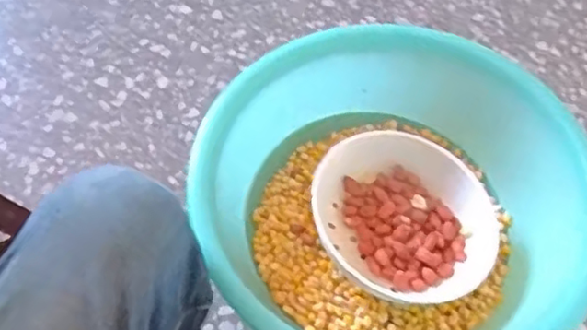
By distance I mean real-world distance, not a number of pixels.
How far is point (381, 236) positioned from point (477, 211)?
3.54 inches

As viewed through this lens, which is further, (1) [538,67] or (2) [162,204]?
(1) [538,67]

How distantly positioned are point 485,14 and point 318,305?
76.1 cm

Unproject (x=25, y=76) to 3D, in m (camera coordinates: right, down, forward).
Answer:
(-0.403, -0.132, 0.941)

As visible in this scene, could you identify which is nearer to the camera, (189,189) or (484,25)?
(189,189)

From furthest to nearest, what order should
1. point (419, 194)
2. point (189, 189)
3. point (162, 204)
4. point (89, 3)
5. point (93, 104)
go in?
point (89, 3) > point (93, 104) > point (419, 194) > point (189, 189) > point (162, 204)

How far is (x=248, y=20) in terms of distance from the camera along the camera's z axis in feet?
3.448

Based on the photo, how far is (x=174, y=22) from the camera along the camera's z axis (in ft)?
3.324

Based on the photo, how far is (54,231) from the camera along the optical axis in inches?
14.31

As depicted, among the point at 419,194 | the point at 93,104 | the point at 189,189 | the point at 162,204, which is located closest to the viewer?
the point at 162,204

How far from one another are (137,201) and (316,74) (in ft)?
0.897

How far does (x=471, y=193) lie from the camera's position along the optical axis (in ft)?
1.868

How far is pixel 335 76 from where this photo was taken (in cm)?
62.5

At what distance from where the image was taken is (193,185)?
50.6 centimetres

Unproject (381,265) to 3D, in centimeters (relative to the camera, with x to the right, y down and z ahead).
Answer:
(7.5, 8.7, 53.8)

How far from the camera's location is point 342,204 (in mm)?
572

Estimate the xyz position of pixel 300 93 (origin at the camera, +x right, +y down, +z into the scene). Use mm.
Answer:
(7, -69, 608)

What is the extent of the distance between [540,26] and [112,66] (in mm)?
732

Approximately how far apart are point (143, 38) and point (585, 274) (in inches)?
29.89

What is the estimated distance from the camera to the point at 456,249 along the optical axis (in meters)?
0.558

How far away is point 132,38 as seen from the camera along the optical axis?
1.003m

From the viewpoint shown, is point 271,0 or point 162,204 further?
point 271,0

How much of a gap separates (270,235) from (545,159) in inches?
9.94
